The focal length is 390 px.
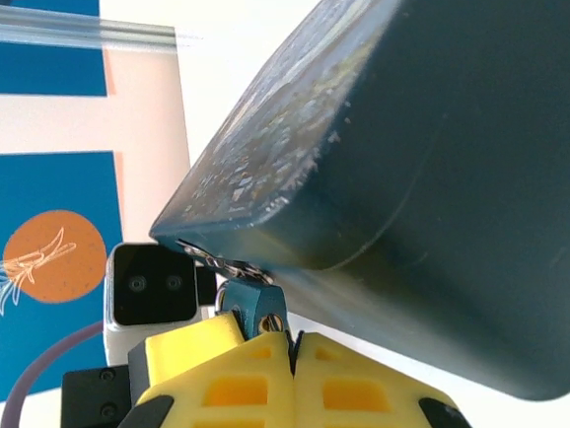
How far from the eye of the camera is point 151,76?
80.1cm

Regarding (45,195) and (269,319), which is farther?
(45,195)

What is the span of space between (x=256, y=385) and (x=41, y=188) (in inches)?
30.03

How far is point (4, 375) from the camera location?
63.7 centimetres

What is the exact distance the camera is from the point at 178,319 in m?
0.195

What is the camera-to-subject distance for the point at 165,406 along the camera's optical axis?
6.1 centimetres

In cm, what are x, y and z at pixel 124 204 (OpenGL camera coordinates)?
(-30.9, 1.8, -75.0)

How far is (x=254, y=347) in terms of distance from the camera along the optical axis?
8.1 cm

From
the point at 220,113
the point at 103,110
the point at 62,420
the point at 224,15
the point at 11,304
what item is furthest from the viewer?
the point at 103,110

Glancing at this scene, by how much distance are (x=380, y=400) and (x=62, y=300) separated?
2.471 feet

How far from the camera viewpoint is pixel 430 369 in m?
0.215

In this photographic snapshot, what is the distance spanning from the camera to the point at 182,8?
674 mm

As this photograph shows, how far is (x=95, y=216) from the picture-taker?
725 mm

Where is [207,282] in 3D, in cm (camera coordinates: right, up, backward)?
(-4.2, -3.7, -21.1)

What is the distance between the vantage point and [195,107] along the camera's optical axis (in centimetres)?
65.2

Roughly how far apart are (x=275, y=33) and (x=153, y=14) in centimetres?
51.0

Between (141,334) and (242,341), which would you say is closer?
(242,341)

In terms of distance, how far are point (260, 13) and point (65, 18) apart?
1.775 ft

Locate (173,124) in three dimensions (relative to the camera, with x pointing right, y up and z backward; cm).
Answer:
(-23.2, 18.5, -80.7)

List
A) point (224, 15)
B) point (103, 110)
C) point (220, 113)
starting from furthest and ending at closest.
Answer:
1. point (103, 110)
2. point (220, 113)
3. point (224, 15)

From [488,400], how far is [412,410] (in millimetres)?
155

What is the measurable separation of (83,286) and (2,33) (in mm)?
475

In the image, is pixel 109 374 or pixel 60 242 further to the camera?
pixel 60 242
